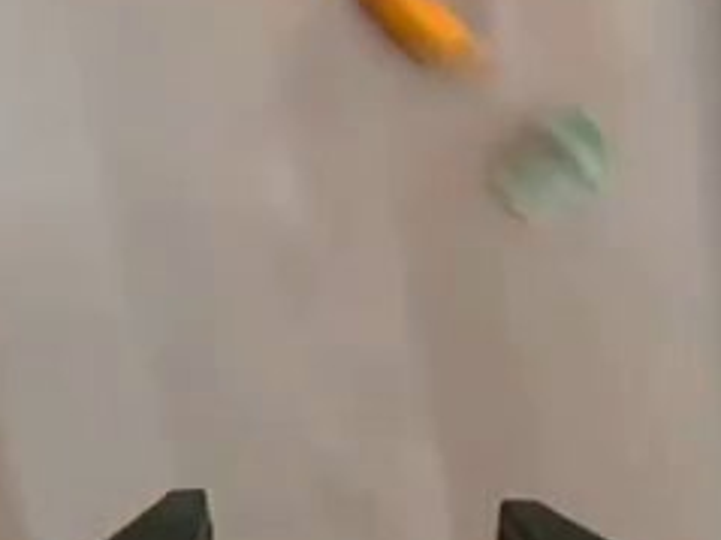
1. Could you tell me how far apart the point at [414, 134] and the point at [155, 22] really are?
Approx. 0.091 metres
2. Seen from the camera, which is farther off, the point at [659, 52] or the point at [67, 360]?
The point at [659, 52]
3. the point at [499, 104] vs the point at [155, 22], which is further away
The point at [499, 104]
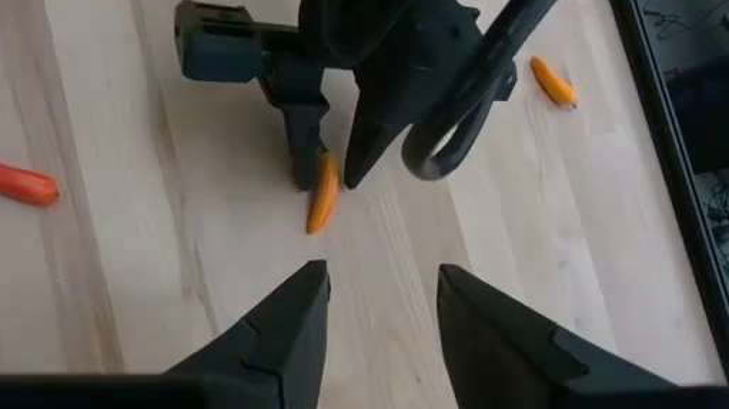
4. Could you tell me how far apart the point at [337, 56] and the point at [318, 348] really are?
Approx. 0.163 metres
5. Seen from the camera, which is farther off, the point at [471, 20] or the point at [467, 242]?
The point at [467, 242]
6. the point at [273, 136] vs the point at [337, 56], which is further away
The point at [273, 136]
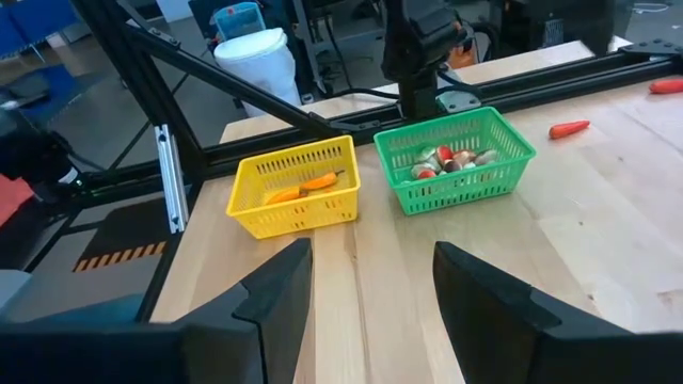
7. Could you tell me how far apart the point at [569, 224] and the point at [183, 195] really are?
Approx. 0.474 metres
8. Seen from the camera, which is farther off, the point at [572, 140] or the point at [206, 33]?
The point at [206, 33]
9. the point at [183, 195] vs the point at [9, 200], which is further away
The point at [9, 200]
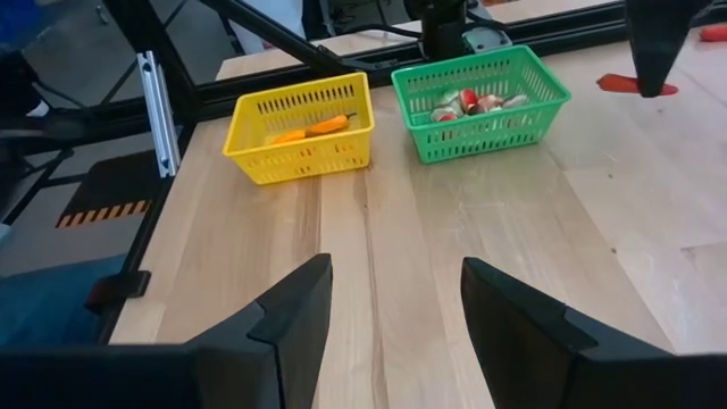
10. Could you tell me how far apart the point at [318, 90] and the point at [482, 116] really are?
Approx. 0.195 metres
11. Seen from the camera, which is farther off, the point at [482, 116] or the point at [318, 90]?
The point at [318, 90]
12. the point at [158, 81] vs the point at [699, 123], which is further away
The point at [158, 81]
